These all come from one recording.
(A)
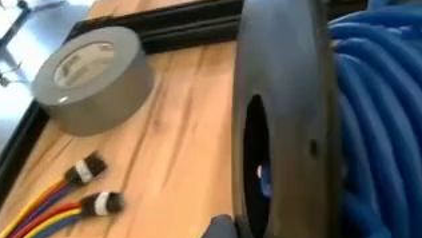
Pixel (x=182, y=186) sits 39.0 cm from the camera.
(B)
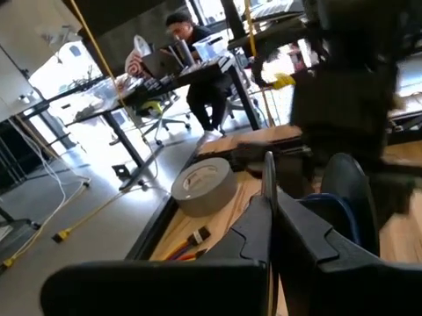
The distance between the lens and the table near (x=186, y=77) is 209.5 cm.
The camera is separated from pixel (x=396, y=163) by 18.6 cm.
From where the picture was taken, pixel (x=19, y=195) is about 408.5 cm away.
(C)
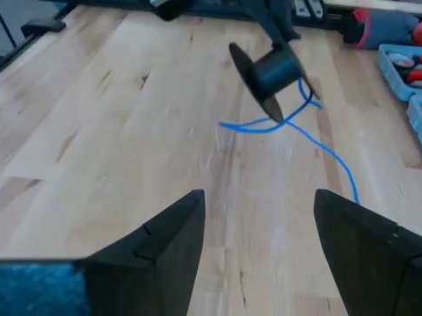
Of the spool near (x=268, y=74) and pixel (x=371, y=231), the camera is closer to pixel (x=371, y=231).
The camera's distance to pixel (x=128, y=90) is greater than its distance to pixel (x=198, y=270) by 14.9 cm.
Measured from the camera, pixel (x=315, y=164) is 28.6 cm away.
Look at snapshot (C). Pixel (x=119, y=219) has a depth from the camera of 24.7 cm.
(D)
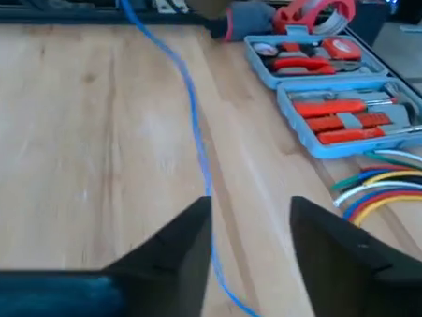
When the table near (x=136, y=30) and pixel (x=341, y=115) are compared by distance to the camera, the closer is pixel (x=341, y=115).
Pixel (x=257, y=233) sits 27.0 cm from the camera.
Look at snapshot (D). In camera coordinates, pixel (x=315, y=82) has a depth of 40.0 cm.
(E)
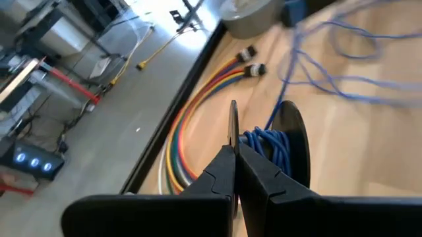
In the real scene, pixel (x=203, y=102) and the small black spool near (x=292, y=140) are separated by 30.4 cm, point to point.
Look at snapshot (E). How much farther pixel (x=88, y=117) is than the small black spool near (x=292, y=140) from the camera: 248.2 cm.
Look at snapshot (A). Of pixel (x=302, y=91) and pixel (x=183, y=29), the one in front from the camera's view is pixel (x=302, y=91).
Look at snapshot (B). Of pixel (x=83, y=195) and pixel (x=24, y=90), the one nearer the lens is pixel (x=83, y=195).
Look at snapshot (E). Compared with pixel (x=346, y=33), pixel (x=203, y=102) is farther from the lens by 8.4 cm.
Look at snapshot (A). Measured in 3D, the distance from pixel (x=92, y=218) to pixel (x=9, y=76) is 238.0 cm.
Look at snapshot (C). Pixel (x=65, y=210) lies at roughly 25.3 cm from the camera.
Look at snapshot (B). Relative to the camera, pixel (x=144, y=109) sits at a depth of 364.5 cm.
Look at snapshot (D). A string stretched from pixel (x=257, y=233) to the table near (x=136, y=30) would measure 38.9 cm.
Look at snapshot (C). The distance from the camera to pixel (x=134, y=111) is 34.0 cm.
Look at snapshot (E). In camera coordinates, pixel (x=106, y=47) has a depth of 382.4 cm.
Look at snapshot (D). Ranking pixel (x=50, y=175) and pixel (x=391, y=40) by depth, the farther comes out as pixel (x=391, y=40).
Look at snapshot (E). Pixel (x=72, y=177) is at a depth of 201.5 cm.
